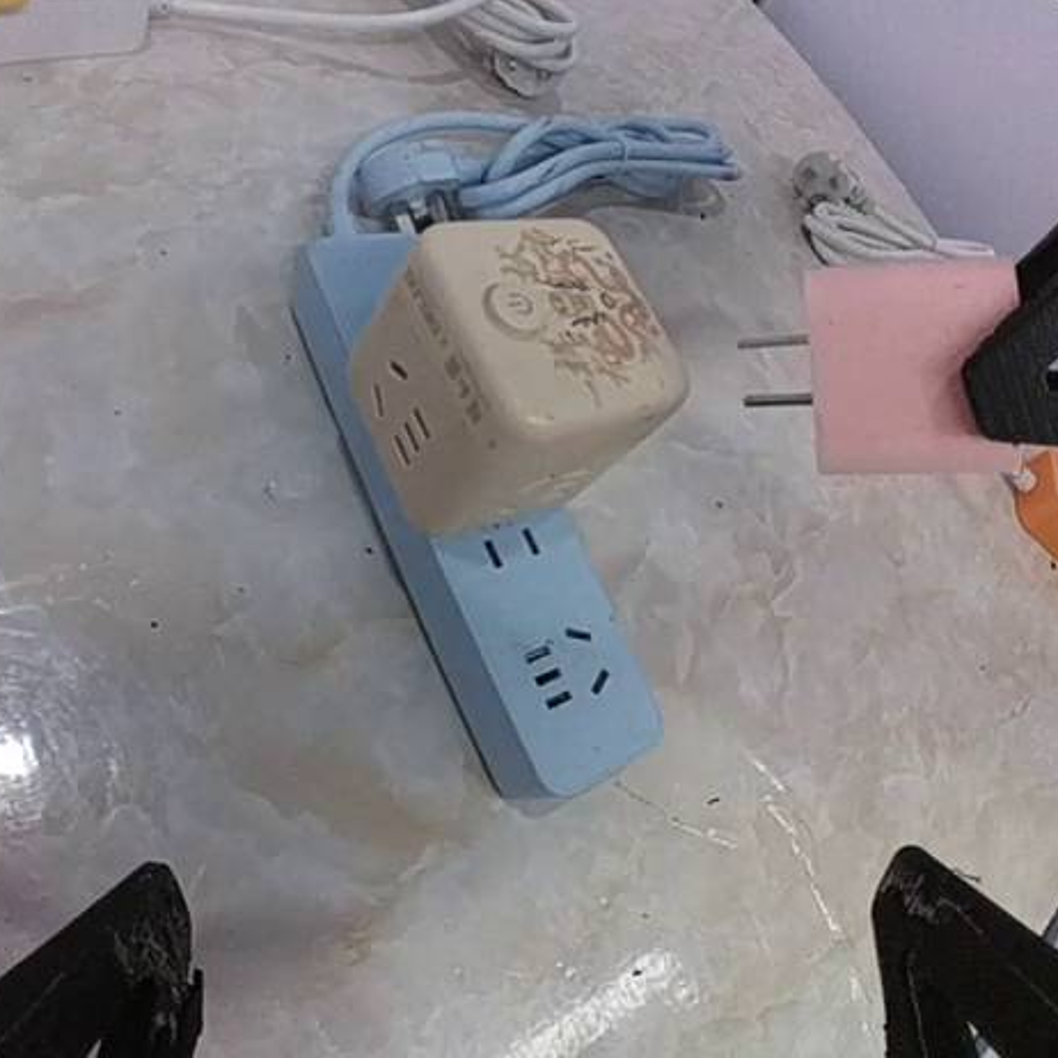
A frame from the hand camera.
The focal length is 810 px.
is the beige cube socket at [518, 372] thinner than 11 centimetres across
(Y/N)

Y

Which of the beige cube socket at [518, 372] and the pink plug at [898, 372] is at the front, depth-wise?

Of the beige cube socket at [518, 372] and the pink plug at [898, 372], the shallower in depth is the pink plug.

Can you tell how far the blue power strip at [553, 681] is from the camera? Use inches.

Seen from the camera, the blue power strip at [553, 681] lies at a depth of 8.0 inches.

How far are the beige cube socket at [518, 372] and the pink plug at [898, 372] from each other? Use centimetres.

A straight line from the beige cube socket at [518, 372] to the pink plug at [898, 372] would be 7.4 centimetres long.

